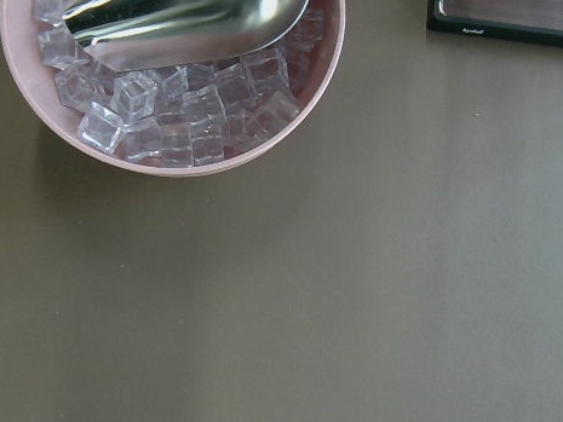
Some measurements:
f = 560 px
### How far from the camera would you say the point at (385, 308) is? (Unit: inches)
16

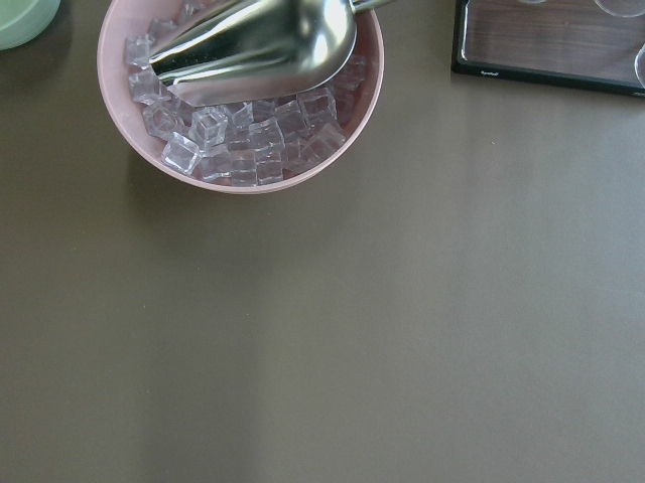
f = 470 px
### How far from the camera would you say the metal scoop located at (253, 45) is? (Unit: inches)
13

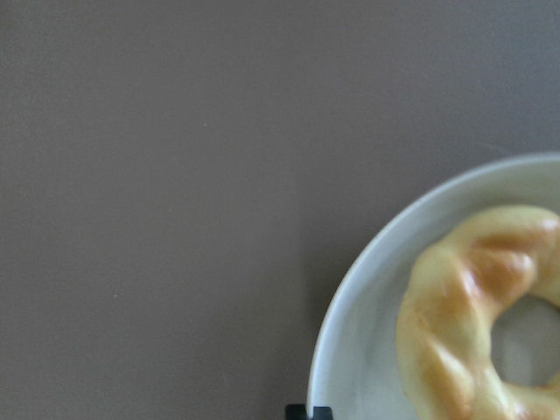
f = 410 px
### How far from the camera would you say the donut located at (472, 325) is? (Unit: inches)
5

